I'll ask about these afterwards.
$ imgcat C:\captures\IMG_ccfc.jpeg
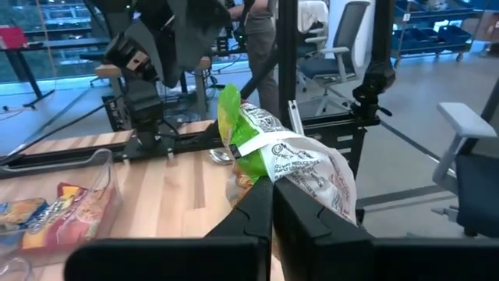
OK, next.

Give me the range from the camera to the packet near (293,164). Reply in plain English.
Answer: 10.7 cm or so.
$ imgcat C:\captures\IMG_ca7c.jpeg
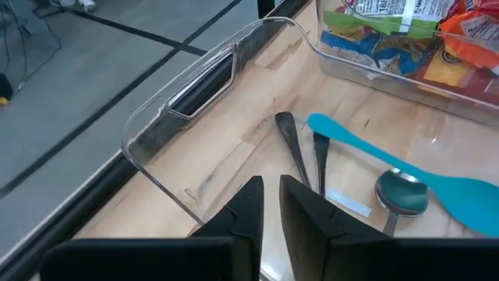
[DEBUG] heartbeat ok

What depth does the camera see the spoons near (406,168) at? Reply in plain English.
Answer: 21.4 cm, roughly.
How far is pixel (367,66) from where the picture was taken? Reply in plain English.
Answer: Somewhere near 29.1 cm.
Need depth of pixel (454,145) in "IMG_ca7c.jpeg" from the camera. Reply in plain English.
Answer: Pixel (454,145) in "IMG_ca7c.jpeg" sits about 23.6 cm away.
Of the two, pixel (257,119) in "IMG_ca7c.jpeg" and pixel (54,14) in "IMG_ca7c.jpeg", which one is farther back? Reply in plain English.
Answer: Pixel (54,14) in "IMG_ca7c.jpeg" is the farther one.
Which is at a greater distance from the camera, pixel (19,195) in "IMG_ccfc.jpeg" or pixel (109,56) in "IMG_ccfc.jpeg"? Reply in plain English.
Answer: The farther one is pixel (19,195) in "IMG_ccfc.jpeg".
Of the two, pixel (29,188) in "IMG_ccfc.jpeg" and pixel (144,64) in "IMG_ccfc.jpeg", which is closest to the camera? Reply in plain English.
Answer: Going with pixel (144,64) in "IMG_ccfc.jpeg".
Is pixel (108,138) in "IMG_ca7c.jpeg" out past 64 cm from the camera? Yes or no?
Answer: yes
